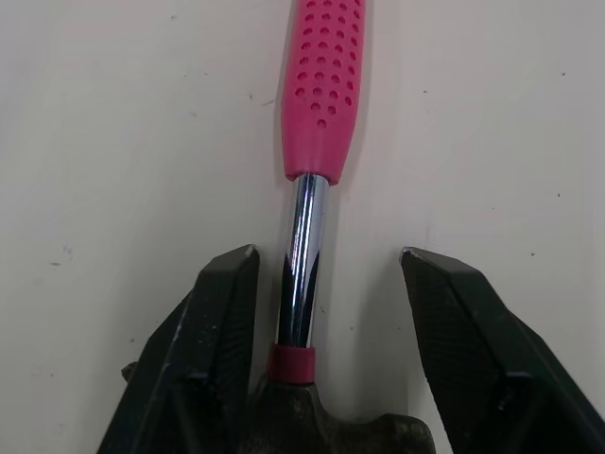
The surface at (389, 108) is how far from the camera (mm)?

111 mm

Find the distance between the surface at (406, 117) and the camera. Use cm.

11.2 cm

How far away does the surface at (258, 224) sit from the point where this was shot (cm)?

10.2 cm

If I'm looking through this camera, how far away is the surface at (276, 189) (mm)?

105 mm

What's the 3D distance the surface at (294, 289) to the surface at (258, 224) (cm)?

2.1 cm

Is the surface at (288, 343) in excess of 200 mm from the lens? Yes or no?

No

